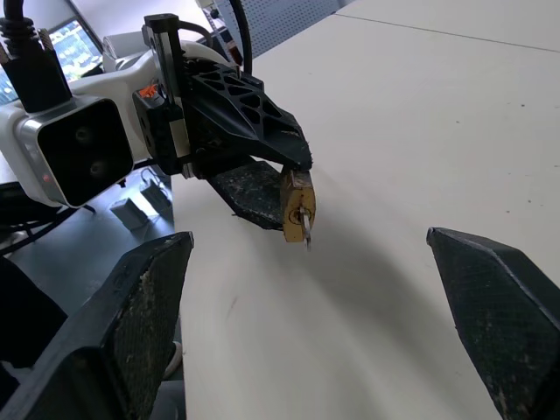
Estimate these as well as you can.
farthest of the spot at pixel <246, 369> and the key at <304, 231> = The spot at pixel <246, 369>
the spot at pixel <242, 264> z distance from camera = 26.9 centimetres
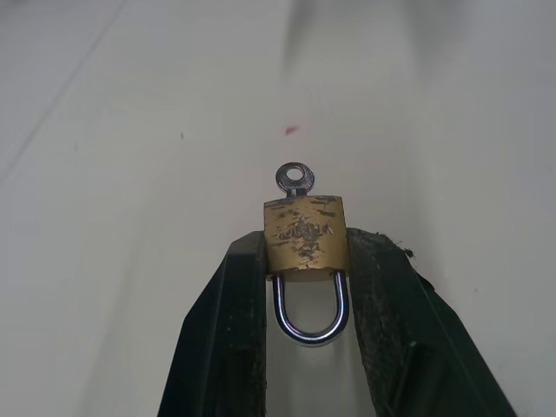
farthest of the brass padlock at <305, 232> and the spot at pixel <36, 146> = The spot at pixel <36, 146>
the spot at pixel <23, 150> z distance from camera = 25.4 centimetres
